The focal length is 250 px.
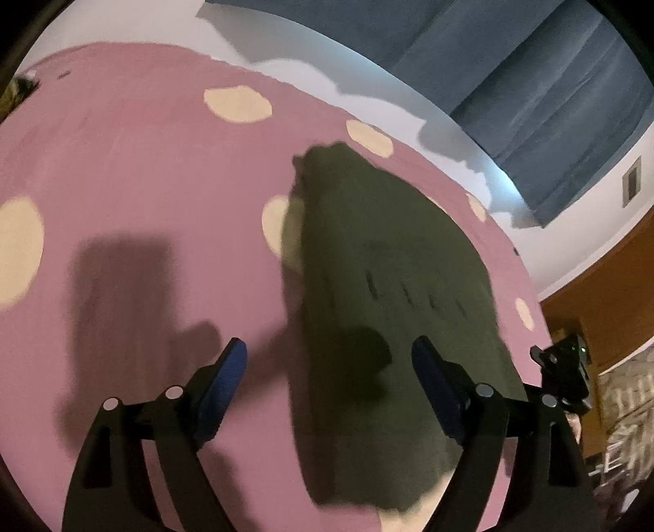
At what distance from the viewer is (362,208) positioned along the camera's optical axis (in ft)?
0.670

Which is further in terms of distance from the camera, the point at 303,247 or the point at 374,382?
the point at 303,247

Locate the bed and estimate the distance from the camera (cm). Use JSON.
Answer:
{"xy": [143, 184], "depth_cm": 15.2}

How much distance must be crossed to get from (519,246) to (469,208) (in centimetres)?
98.2

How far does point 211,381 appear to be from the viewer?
0.076 meters

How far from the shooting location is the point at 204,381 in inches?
2.99

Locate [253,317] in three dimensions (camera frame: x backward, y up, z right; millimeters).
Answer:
(-156, -28, -48)

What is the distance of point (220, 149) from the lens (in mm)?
215

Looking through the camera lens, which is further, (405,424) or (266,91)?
(266,91)

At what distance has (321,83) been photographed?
53.9 cm

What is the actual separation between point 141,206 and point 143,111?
0.151 meters

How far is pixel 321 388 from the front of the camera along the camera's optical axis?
0.138 metres

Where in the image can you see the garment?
(389,311)

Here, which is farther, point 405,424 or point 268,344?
point 268,344

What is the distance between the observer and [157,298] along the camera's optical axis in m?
0.125

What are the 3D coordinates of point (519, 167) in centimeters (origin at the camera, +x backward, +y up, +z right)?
(-64.7, 38.3, 69.1)

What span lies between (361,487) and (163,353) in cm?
12.8

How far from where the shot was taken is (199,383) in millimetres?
75

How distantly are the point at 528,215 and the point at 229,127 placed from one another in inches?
52.92
